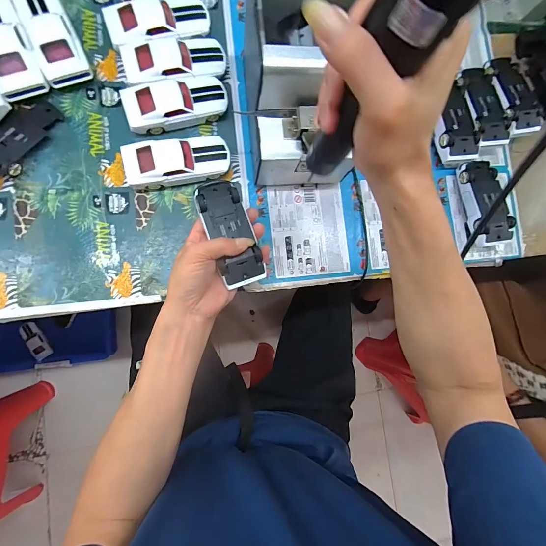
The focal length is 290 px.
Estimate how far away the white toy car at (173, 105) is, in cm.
37.8
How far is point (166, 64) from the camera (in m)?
0.364
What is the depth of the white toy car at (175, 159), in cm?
37.2
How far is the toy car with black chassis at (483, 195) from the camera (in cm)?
43.1
